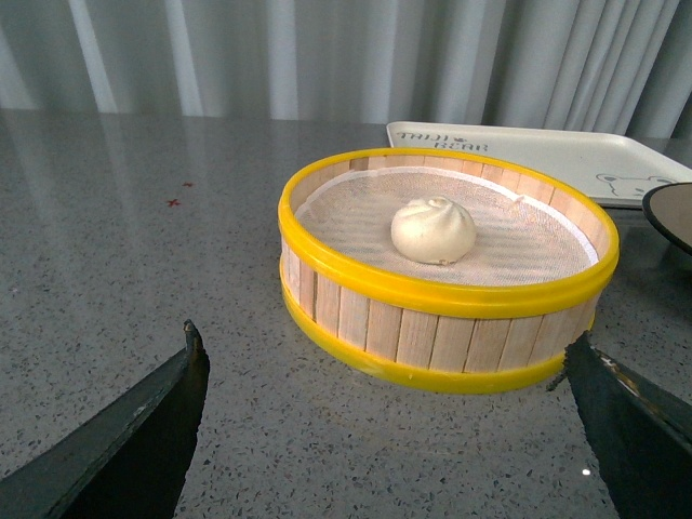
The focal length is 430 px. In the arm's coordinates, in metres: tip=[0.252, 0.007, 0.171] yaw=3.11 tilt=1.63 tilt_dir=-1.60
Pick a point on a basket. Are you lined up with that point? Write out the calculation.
Basket: at (449, 325)
Where the gripper would land, going straight down: below the image
Offset right in the image ≈ 0.043 m
Offset up in the image ≈ 0.094 m
Image right, in the arm's axes = (cos(yaw), sin(yaw)) = (cos(3.11), sin(3.11)) = (-1.000, 0.032)
Image up, in the arm's axes = (-sin(yaw), cos(yaw)) = (-0.032, -1.000)
Move = offset right * image right + offset up * image up = 0.043 * (-1.000, 0.032) + 0.094 * (-0.032, -1.000) = (-0.046, -0.093) m
Target = tip + move = (0.252, 0.007) + (-0.046, -0.093) = (0.206, -0.086) m
Length of the move = sqrt((-0.046)^2 + (-0.093)^2) = 0.104 m
Lined up (within 0.02 m)? 0.104 >= 0.02, so no
